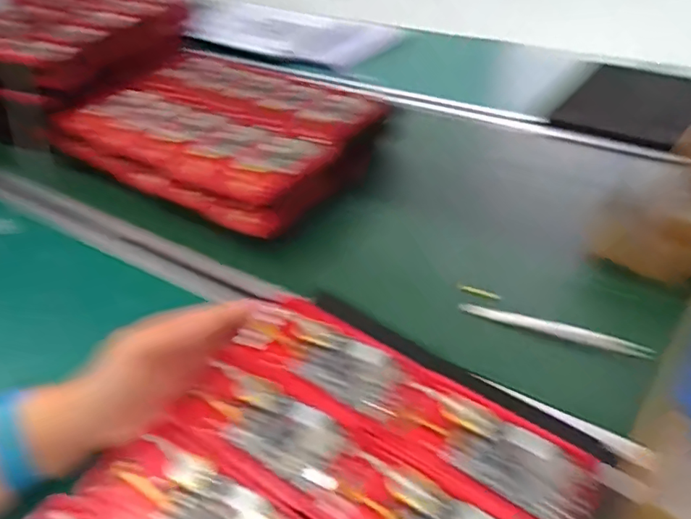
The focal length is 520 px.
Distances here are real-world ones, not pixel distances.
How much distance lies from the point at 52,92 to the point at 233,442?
24.38 inches

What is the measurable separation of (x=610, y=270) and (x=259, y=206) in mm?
343

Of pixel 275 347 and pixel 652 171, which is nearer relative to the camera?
pixel 275 347

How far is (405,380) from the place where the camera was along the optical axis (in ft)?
1.192

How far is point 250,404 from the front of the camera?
35.4 centimetres

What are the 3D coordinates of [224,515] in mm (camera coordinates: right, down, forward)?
(-70, 150, 305)

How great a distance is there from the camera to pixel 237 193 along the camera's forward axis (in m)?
0.520

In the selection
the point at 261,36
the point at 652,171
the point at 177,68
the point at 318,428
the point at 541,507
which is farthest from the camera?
the point at 261,36

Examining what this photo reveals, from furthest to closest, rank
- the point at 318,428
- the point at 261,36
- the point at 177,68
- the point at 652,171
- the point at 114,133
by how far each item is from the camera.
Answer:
the point at 261,36 > the point at 177,68 > the point at 114,133 > the point at 652,171 > the point at 318,428

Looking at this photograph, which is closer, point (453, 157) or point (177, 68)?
point (453, 157)

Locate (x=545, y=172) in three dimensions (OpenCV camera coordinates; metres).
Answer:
(0.228, -0.100, 0.596)

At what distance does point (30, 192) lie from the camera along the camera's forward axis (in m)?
0.651

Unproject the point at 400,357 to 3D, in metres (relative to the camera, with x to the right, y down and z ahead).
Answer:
(0.040, 0.071, 0.379)

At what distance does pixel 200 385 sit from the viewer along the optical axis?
36.7 cm

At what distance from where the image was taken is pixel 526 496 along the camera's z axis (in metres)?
0.302

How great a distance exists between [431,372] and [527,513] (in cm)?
10.6

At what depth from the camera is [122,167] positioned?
617 millimetres

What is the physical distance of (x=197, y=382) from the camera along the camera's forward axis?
0.368m

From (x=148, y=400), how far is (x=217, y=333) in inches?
2.77

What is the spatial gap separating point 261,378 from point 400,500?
4.98 inches

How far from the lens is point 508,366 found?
1.841 ft

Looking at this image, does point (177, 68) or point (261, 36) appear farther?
point (261, 36)

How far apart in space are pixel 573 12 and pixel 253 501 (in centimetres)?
156.6
